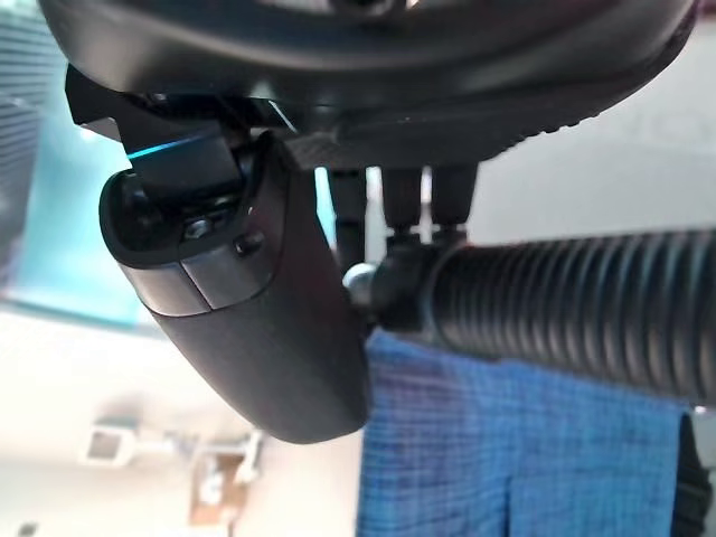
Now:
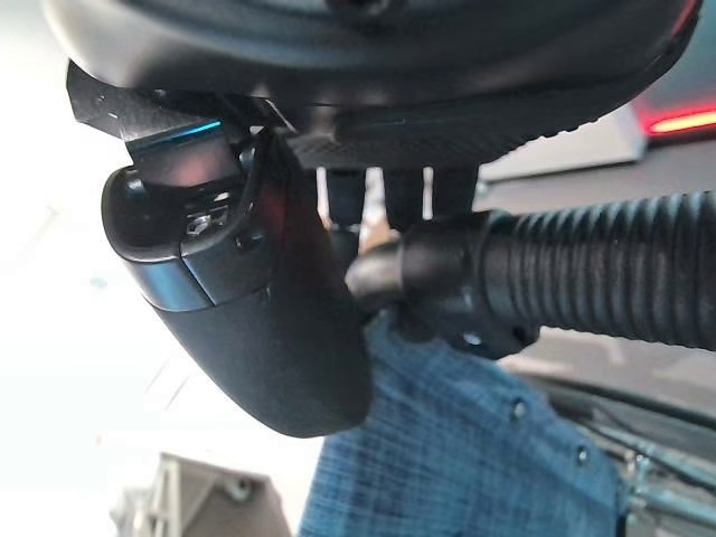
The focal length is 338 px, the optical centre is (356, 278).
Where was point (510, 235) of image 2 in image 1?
moved
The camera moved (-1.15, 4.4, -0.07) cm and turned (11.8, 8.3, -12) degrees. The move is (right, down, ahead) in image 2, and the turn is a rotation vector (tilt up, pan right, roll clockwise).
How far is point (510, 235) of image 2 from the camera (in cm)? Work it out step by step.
In image 1: it moved, so can't triangulate
Depth ≈ 7.8 cm
